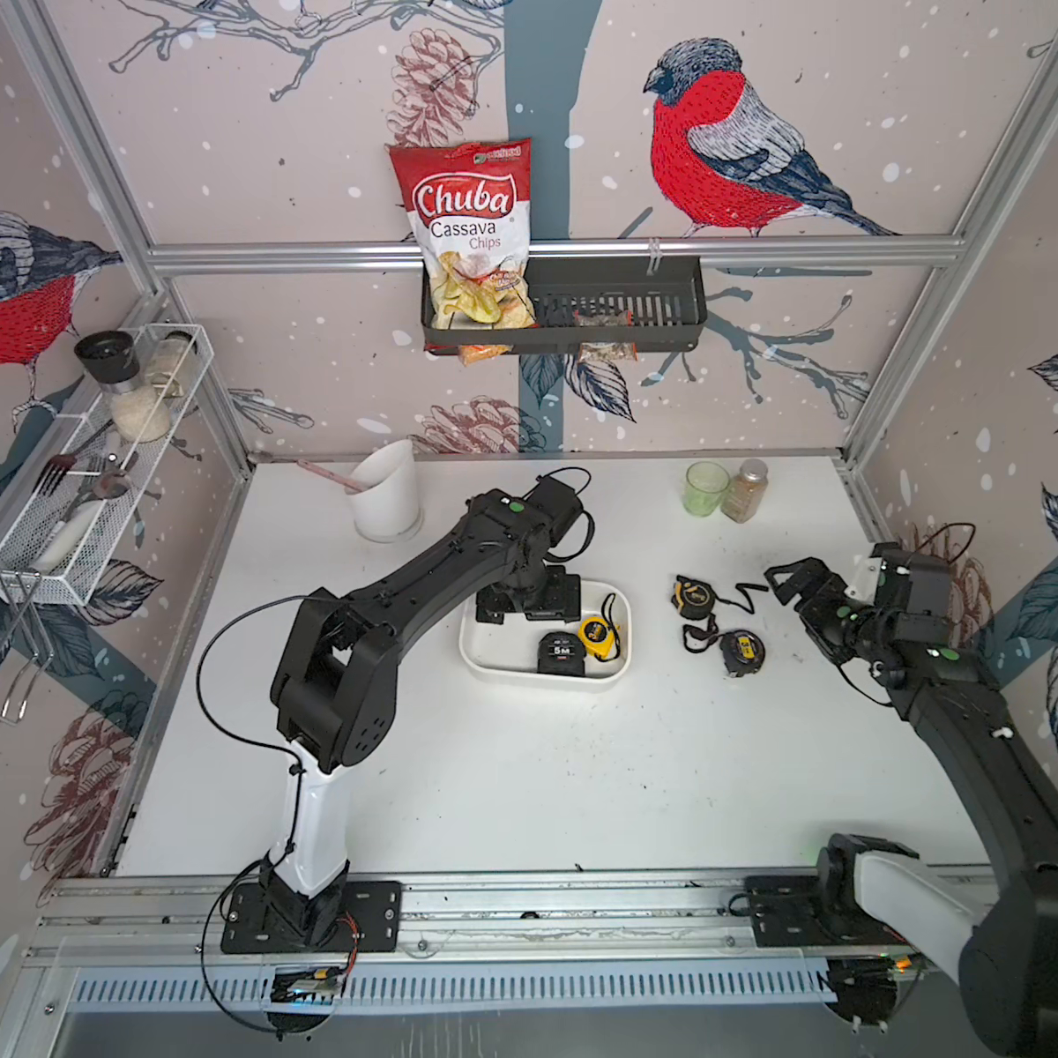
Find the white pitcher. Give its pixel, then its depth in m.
(389, 510), 1.044 m
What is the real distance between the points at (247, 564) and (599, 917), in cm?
75.8
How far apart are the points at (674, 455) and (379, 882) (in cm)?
87.4
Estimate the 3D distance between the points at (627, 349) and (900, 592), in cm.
47.3
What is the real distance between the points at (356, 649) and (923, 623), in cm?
54.0
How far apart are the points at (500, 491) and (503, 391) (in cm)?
53.0
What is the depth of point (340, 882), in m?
0.667
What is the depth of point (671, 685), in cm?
93.8
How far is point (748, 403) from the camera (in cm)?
122.3
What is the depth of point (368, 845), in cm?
81.3
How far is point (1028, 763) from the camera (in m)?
0.491
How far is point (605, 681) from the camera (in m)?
0.875
